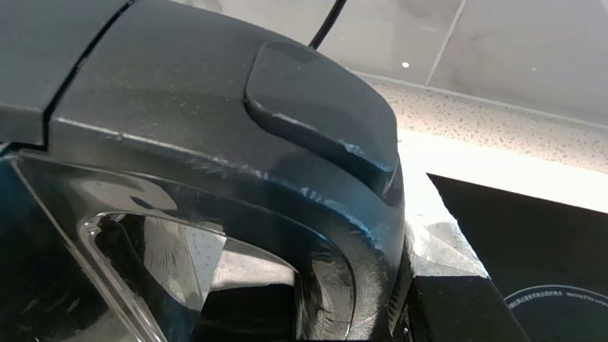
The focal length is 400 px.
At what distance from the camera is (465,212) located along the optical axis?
368 mm

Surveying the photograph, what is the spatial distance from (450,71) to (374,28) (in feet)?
0.263

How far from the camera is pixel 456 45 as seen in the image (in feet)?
1.098

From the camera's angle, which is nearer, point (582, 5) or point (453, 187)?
point (582, 5)

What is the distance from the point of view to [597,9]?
29.9 centimetres

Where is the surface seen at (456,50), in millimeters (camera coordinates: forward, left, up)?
(339, -129, 102)

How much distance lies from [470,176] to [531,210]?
63 millimetres

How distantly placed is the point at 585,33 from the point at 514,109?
0.083m

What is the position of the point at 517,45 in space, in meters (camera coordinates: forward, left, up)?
(0.327, -0.175, 0.103)

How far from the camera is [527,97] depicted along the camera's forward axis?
0.364 metres

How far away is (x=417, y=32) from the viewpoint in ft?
1.084

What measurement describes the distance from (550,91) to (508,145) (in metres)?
0.065

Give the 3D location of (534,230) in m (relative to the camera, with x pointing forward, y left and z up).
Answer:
(0.366, -0.210, -0.055)

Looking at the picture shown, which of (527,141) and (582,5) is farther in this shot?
(527,141)

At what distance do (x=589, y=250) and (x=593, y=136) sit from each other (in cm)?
11.1

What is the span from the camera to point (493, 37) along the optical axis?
325 mm

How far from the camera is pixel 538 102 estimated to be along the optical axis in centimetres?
36.7

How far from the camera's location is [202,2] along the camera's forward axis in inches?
13.10

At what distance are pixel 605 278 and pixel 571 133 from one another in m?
0.136

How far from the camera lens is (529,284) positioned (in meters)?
0.336
